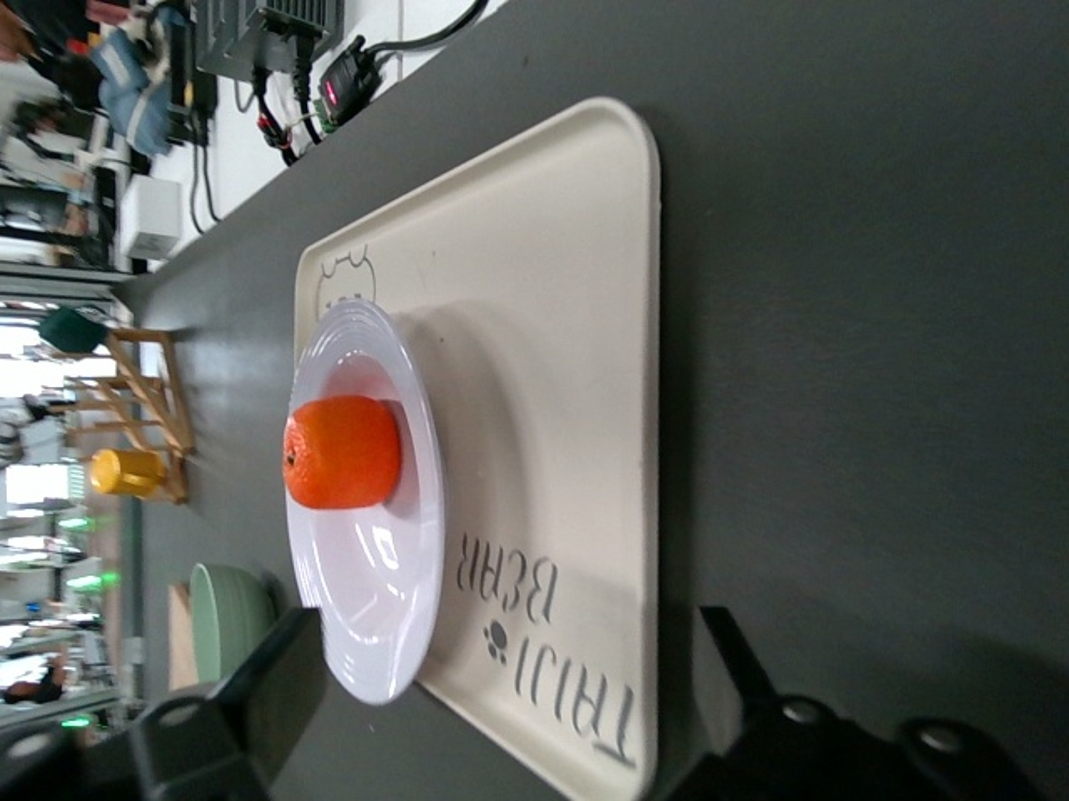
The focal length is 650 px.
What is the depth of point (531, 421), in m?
0.28
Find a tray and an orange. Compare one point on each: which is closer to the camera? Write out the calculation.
Tray: pixel (513, 267), depth ~ 29.3 cm
Orange: pixel (339, 443), depth ~ 35.4 cm
Comparison: 29.3 < 35.4
Answer: tray
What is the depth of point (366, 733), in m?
0.44
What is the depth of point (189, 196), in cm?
101.1
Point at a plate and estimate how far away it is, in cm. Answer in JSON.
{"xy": [364, 563], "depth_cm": 42.1}
